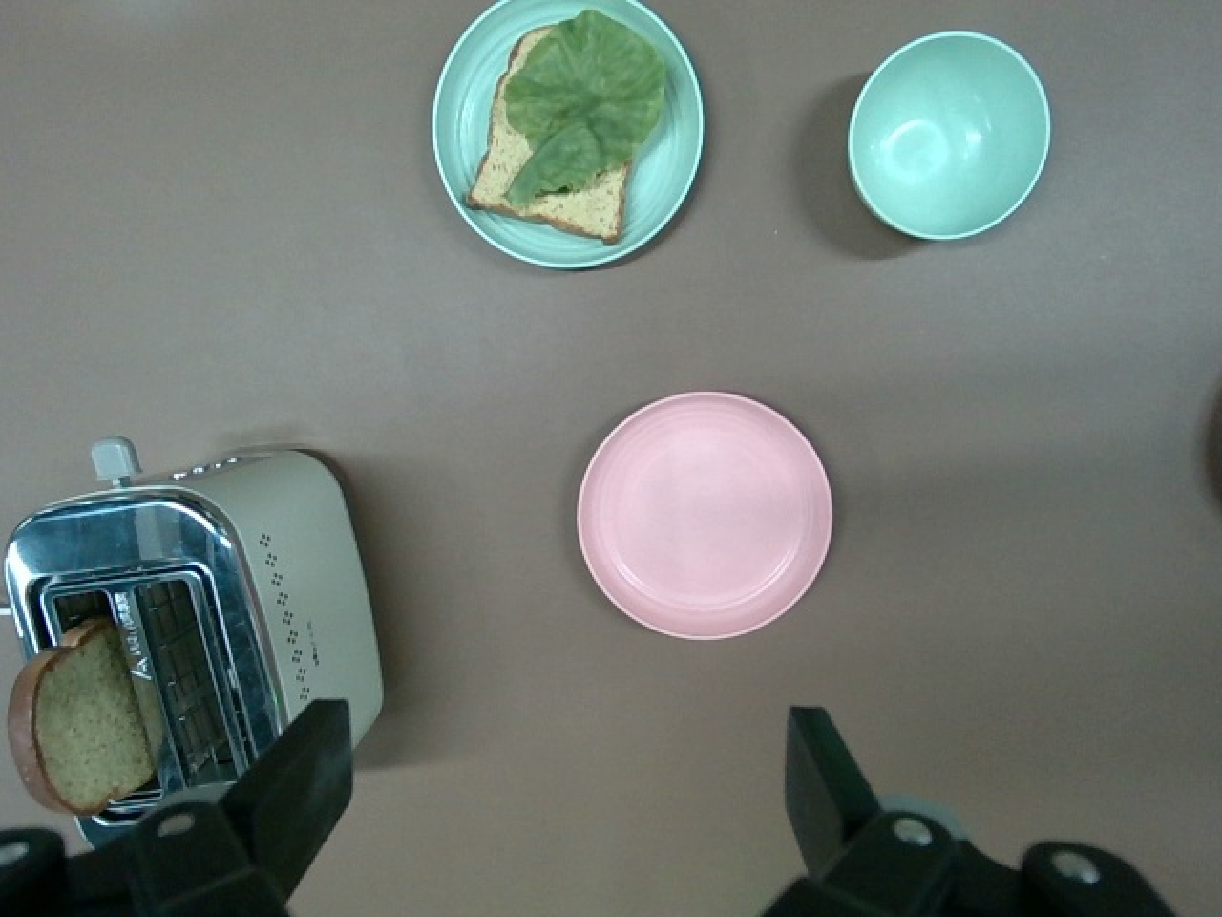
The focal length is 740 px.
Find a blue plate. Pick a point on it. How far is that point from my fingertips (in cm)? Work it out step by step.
Where the fingertips would meet: at (570, 746), depth ≈ 16.4 cm
Blue plate: at (663, 172), depth ≈ 55.1 cm
Ahead = object depth - fingertip depth = 55.1 - 16.4 = 38.7 cm
Right of the fingertips ≈ 4.5 cm
Down from the fingertips ≈ -28.2 cm
Total distance = sqrt(ahead^2 + right^2 + down^2) = sqrt(38.7^2 + 4.5^2 + (-28.2)^2) = 48.1 cm
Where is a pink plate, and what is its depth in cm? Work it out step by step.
Pixel: (707, 495)
Edge pixels: (577, 515), (831, 515)
Apparent span = 831 - 577 = 254 px
Actual span ≈ 20.1 cm
Depth = focal length * actual span / apparent span = 740 * 20.1 / 254 = 58.6 cm
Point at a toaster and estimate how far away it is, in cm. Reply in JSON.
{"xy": [222, 564], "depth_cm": 43.9}
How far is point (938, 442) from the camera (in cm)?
58.3
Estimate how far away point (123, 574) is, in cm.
44.0
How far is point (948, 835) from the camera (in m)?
0.104
